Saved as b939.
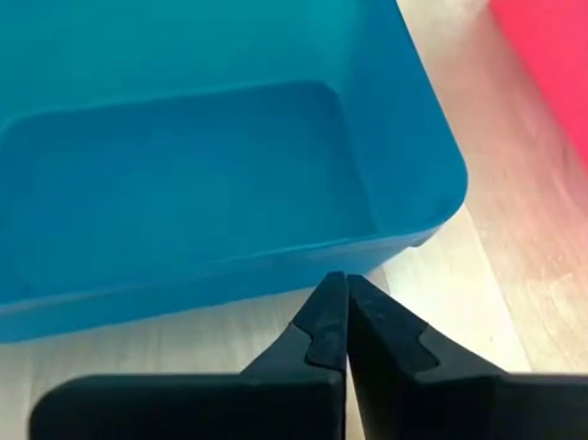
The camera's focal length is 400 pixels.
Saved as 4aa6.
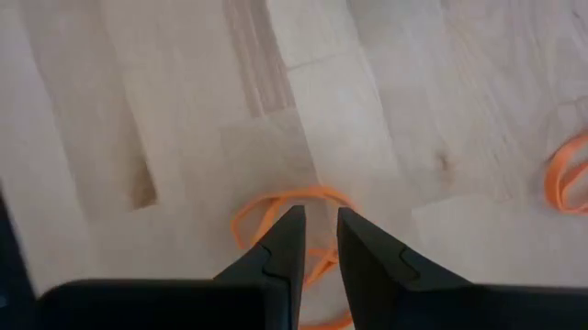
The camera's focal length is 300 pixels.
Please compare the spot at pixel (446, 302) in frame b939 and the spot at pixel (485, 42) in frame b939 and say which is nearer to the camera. The spot at pixel (446, 302) in frame b939
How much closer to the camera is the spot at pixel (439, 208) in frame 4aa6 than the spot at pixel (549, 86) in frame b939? 0.027 metres
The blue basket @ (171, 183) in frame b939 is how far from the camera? 0.184 metres
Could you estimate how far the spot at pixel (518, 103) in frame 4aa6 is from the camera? 0.167 metres
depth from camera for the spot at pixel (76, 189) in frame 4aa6 0.178 metres
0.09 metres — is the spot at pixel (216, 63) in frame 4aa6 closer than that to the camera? No
